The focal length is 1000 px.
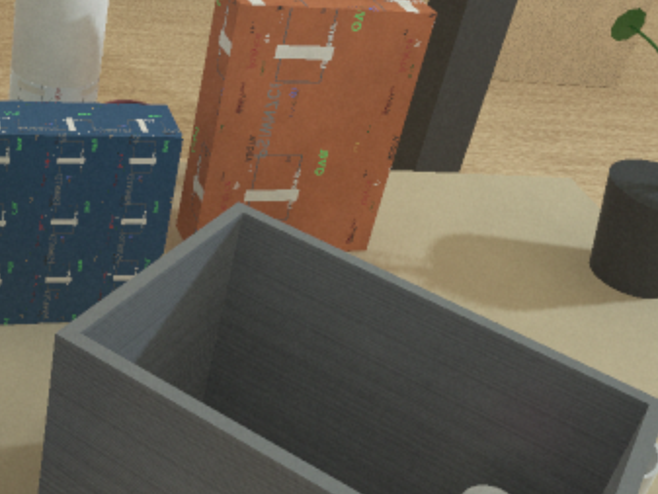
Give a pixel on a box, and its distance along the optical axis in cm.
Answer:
(303, 104), 96.4 cm

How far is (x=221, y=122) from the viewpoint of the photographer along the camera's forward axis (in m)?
0.94

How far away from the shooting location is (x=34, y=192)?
80.0 cm

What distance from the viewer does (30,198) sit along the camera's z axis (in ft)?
2.63

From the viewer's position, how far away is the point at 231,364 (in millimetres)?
757

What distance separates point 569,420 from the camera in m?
0.65

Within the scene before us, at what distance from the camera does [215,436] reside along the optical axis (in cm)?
51.7

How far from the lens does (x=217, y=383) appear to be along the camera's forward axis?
77.1 cm

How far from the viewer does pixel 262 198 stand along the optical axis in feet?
3.31
